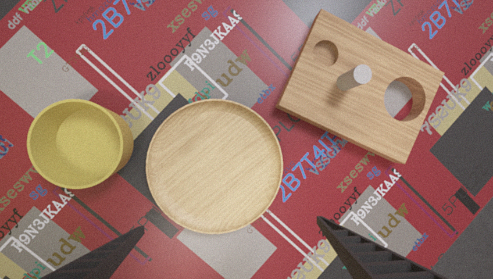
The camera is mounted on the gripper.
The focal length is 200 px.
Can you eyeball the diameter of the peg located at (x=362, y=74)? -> Approx. 1.7 centimeters
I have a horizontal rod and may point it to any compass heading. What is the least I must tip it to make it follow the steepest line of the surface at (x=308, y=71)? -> Approx. 0°
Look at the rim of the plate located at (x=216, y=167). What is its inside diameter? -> Approx. 13.0 centimeters
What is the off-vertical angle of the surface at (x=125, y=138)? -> Approx. 8°
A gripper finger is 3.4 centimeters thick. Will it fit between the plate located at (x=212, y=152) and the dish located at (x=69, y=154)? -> No
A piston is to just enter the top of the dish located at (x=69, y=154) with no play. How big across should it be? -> Approx. 7.2 centimeters
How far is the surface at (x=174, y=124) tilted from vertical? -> Approx. 63°
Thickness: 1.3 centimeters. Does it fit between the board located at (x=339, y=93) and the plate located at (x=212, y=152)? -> Yes
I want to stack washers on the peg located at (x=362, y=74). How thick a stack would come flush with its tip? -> Approx. 2.8 centimeters
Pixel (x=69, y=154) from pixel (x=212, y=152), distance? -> Approx. 13.4 centimeters
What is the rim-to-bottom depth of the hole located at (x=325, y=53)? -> Approx. 0.7 centimeters
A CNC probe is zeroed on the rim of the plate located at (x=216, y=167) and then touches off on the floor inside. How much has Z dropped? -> Approx. 0.9 centimeters
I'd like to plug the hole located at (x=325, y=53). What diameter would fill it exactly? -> Approx. 2.7 centimeters
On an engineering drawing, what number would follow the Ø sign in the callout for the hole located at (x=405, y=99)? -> Approx. 4.7 centimeters
